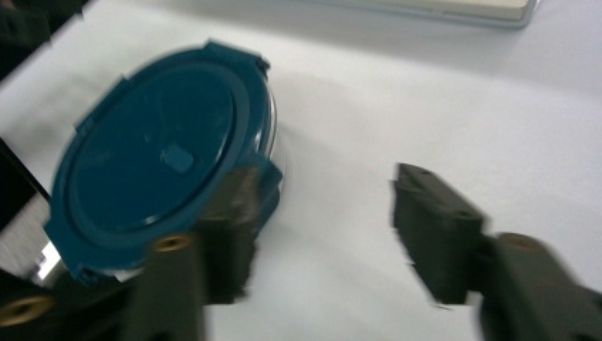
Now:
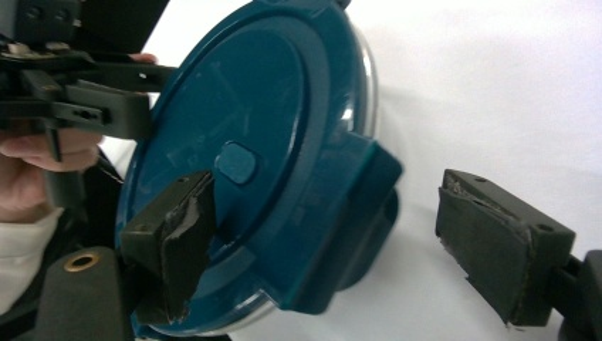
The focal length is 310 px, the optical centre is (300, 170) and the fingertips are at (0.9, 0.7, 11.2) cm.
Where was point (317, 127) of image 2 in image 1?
[238, 143]
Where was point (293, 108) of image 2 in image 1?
[224, 129]
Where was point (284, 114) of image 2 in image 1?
[218, 132]
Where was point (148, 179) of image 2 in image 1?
[88, 160]
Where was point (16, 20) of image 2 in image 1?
out of view
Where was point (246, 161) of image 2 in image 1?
[186, 159]
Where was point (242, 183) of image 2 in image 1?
[182, 174]
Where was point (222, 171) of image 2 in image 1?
[167, 164]
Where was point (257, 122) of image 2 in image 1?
[195, 135]
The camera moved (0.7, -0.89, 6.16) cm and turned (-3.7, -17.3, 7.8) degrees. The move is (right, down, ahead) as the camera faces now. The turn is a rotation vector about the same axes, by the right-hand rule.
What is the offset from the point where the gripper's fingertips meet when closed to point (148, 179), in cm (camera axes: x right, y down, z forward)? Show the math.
Same point in image 1: (88, 160)
Lens distortion: small
With the camera's turn undone = (88, 160) rotated by (3.7, 17.3, -7.8) degrees = (204, 162)
Shift in x = 204 − 148 = 56 px
Pixels from centre = 204 − 300 = -96 px
Depth = (focal length × move right − pixels from centre × move ahead) / shift = (310 × 0.7 − (-96) × 6.16) / 56 = (217 − (-591.36)) / 56 = 808.36 / 56 = 14.4 cm
Right of the camera = (x − centre x) × depth / focal length = (148 − 300) × 14.4 / 310 = -7.1 cm
Down from the camera = (y − centre y) × depth / focal length = (179 − 170) × 14.4 / 310 = 0.4 cm
Offset = (right, down, depth) − fingertips = (-7.1, 0.4, 14.4) − (0.9, 0.7, 11.2) = (-8.0, -0.3, 3.2) cm
Is that point where the fingertips would close? no
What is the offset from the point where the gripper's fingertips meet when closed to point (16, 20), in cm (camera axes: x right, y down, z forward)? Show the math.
Same point in image 1: out of view, so can't triangulate
Estimated depth ≈ 18.1 cm
Right of the camera = (x − centre x) × depth / focal length = (16 − 300) × 18.1 / 310 = -16.6 cm
Down from the camera = (y − centre y) × depth / focal length = (20 − 170) × 18.1 / 310 = -8.8 cm
Offset = (right, down, depth) − fingertips = (-16.6, -8.8, 18.1) − (0.9, 0.7, 11.2) = (-17.5, -9.5, 6.9) cm
Is that point where the fingertips would close? no
